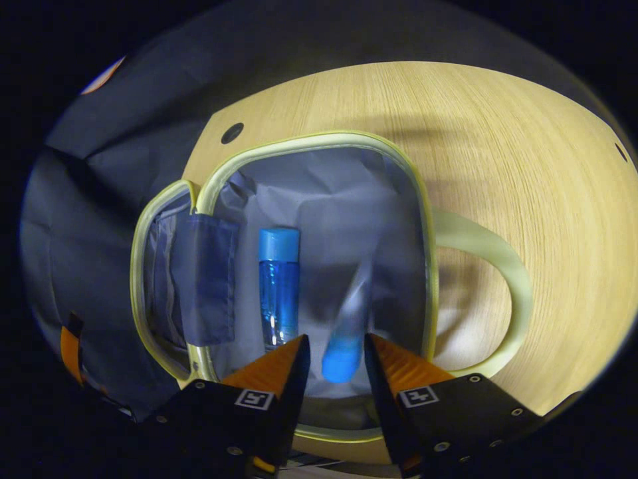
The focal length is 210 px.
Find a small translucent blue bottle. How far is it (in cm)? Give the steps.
Position in the image: (278, 238)
Edge pixels: (259, 289), (298, 290)
Size in the image = sqrt((298 - 259)^2 + (290 - 289)^2) = 39 px
Actual size ≈ 3.7 cm
Distance = focal length * actual size / size in the image = 210 * 3.7 / 39 = 19.9 cm
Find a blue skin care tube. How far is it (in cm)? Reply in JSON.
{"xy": [339, 363], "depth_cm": 13.8}
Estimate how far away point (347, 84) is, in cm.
24.6
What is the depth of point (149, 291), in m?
0.264
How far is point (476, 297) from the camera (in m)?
0.163
